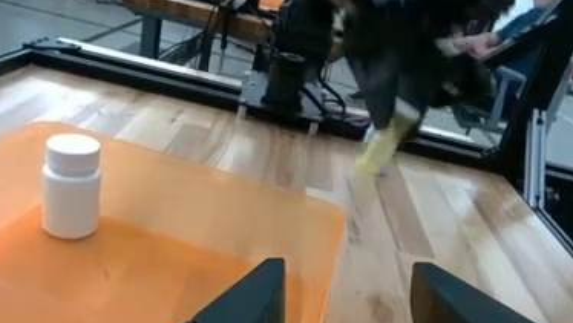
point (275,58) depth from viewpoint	735 mm.
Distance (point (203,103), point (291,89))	138 mm.
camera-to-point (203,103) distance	769 mm.
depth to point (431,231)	537 mm.
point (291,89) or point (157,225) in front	Point (157,225).
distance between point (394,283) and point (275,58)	415 mm.
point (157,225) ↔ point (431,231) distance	294 mm.
